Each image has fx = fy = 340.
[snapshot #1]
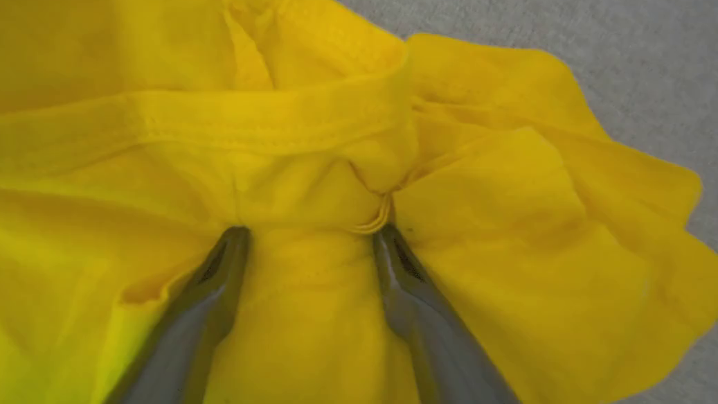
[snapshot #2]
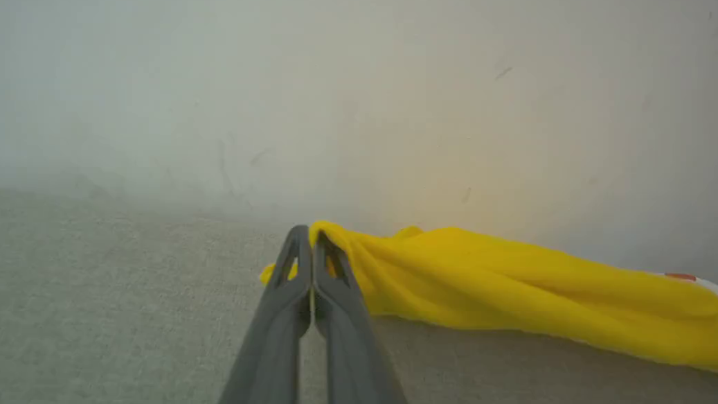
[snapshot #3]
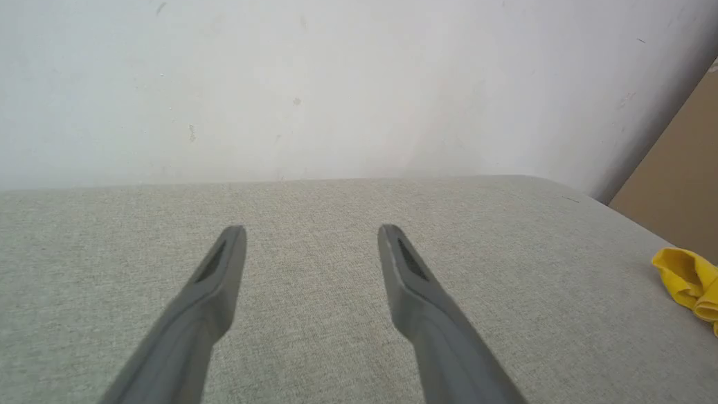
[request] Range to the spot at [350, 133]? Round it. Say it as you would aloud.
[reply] Fifty centimetres
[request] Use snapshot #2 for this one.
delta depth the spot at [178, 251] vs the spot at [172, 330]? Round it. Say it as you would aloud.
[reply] Five centimetres
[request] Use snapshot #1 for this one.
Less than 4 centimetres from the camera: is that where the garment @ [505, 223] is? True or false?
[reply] False
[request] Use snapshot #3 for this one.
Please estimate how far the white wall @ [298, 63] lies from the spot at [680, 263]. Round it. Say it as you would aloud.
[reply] Forty-two centimetres
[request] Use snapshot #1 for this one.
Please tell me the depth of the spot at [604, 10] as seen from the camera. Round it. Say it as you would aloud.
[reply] Twelve centimetres
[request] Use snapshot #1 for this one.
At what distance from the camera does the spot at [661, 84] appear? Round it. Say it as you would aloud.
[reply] Twelve centimetres
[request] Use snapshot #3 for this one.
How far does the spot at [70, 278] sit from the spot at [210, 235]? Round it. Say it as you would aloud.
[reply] Eight centimetres
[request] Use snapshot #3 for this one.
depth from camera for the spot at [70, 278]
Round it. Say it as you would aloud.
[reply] Seventeen centimetres
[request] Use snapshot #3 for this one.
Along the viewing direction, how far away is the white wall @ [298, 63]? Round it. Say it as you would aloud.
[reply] Forty centimetres
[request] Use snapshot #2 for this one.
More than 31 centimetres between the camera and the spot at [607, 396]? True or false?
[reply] False
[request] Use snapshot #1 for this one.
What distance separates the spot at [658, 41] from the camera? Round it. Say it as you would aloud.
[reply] Twelve centimetres
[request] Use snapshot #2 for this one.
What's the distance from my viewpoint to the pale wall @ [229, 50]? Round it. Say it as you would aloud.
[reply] Twenty-nine centimetres
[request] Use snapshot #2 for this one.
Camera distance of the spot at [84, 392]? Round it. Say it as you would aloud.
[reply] Fourteen centimetres
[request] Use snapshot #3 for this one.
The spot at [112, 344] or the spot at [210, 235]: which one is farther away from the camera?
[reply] The spot at [210, 235]
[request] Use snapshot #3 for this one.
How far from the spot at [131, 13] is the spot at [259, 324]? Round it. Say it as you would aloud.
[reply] Thirty-two centimetres
